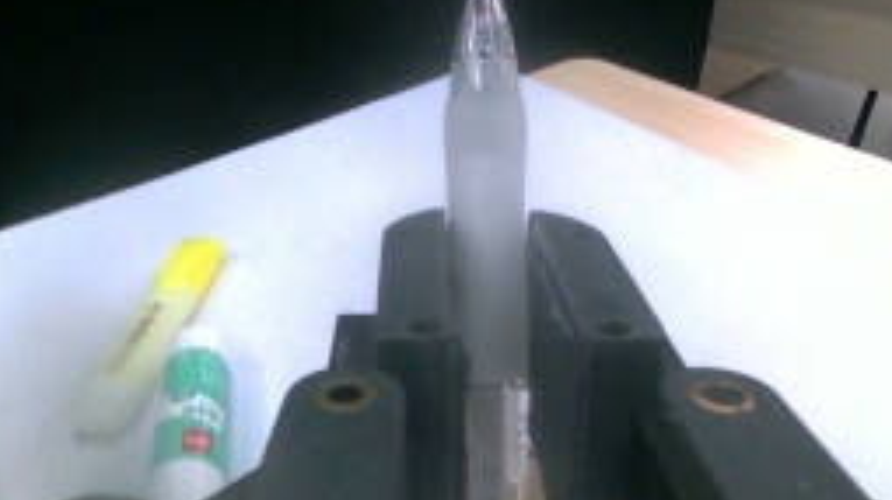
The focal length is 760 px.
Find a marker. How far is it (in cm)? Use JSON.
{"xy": [190, 438], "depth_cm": 26.0}
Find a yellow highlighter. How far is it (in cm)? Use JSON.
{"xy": [117, 393], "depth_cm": 29.9}
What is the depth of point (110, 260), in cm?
40.8
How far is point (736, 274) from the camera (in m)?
0.339
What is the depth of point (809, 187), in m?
0.434
